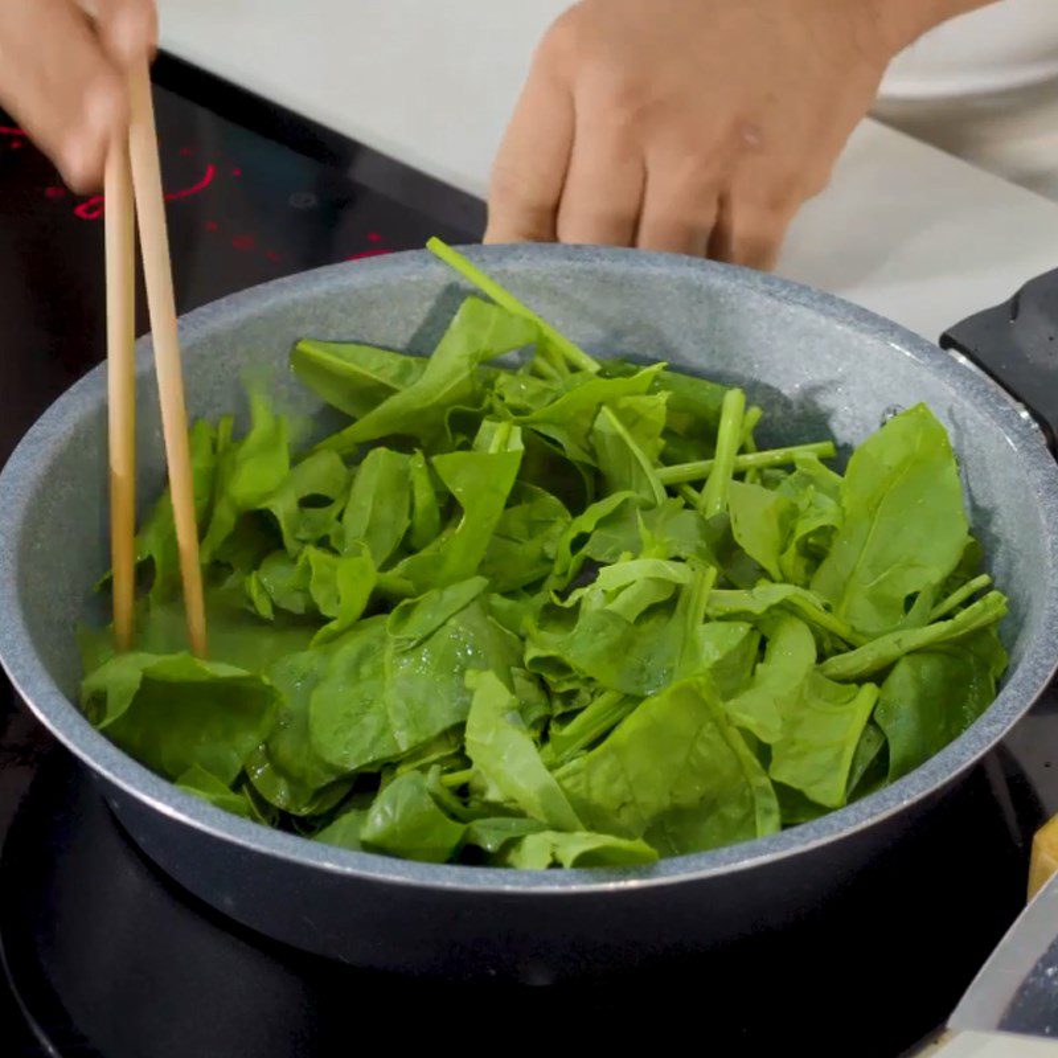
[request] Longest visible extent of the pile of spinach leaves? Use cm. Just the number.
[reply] 24
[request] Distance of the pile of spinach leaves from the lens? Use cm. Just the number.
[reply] 61
